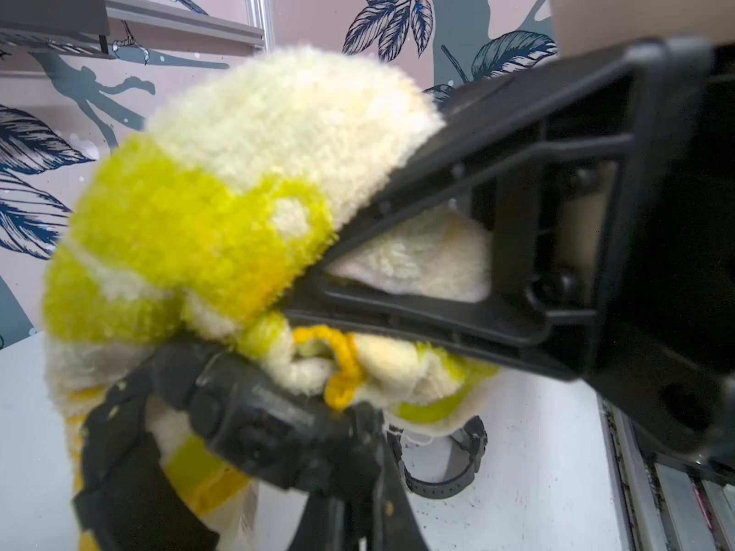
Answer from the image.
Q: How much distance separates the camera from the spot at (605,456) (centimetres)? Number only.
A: 29
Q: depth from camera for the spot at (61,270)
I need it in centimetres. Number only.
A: 6
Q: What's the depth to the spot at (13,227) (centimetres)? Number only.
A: 42
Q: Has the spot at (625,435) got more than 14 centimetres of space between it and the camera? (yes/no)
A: Yes.
